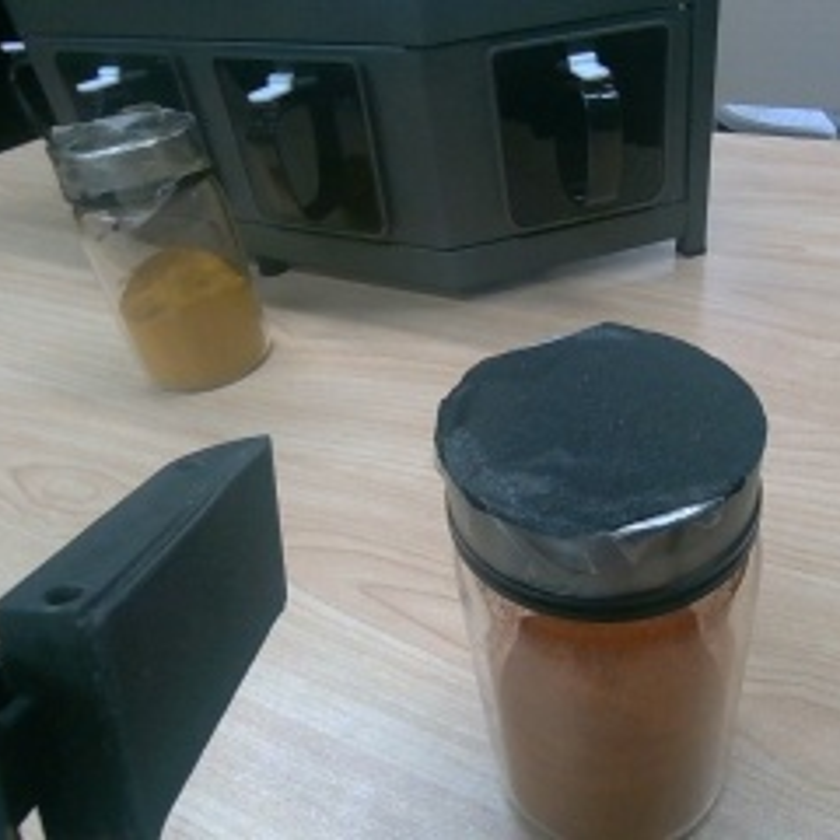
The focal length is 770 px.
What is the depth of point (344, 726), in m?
0.192
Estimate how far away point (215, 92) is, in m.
0.362
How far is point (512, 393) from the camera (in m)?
0.128
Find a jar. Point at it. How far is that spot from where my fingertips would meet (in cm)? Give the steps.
Where the fingertips would meet: pixel (594, 465), depth ≈ 11.2 cm
Jar: pixel (131, 162), depth ≈ 27.0 cm
Forward = object depth − fingertip depth = 27.0 − 11.2 = 15.8 cm
Right of the fingertips ≈ -15.2 cm
Down from the fingertips ≈ -9.8 cm
Distance = √(forward² + right² + down²) = √(15.8² + (-15.2)² + (-9.8)²) = 24.0 cm
